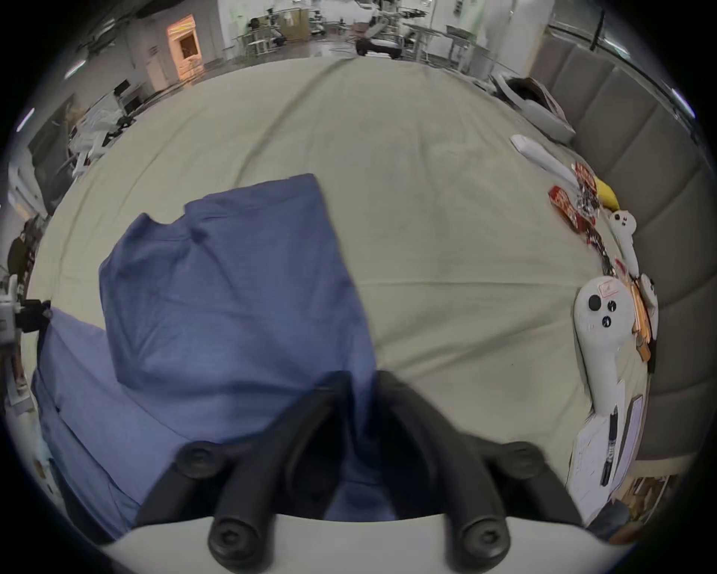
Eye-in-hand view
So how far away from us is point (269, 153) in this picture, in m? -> Approx. 0.158 metres
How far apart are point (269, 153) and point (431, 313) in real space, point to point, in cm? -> Approx. 18.9 centimetres
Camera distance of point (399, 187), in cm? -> Approx. 14.7 centimetres
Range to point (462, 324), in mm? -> Approx. 113 millimetres
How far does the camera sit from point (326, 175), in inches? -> Approx. 5.8 inches
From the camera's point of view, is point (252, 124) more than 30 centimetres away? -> Nope
